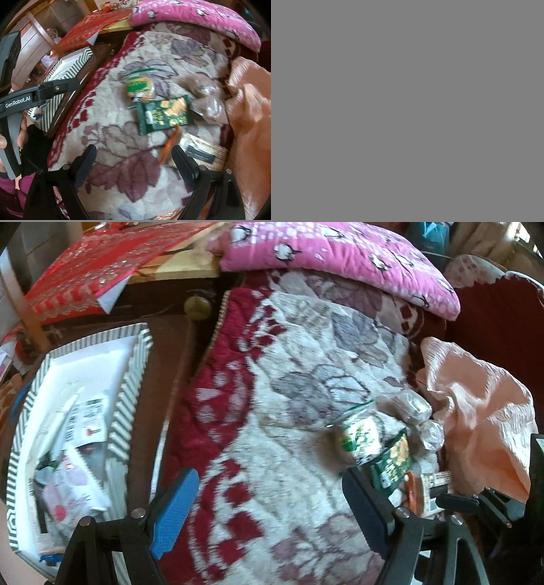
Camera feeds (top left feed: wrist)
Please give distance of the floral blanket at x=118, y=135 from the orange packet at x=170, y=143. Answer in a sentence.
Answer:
The orange packet at x=170, y=143 lies at a distance from the floral blanket at x=118, y=135 of about 9.1 cm.
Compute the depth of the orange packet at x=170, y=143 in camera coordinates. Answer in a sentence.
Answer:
The camera sees the orange packet at x=170, y=143 at a depth of 14.8 cm.
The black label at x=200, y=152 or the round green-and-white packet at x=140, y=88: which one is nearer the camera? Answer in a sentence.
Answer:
The nearer to the camera, of the black label at x=200, y=152 and the round green-and-white packet at x=140, y=88, is the black label.
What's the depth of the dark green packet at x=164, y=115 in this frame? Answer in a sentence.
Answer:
Relative to the camera, the dark green packet at x=164, y=115 sits at a depth of 16.4 cm.
